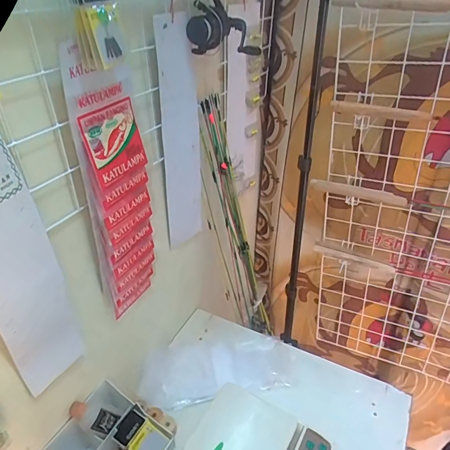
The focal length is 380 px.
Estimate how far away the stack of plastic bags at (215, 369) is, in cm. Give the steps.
Edges: (138, 385), (292, 354)
Real span ≈ 32.6 cm
Apparent span = √((292 - 138)² + (385 - 354)²) = 157 px
Depth = focal length · real span / apparent span = 380 · 32.6 / 157 = 78.9 cm
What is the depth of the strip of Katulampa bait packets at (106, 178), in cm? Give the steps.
Edges: (71, 39), (125, 313)
Real span ≈ 41.3 cm
Apparent span = √((125 - 71)² + (313 - 39)²) = 279 px
Depth = focal length · real span / apparent span = 380 · 41.3 / 279 = 56.3 cm
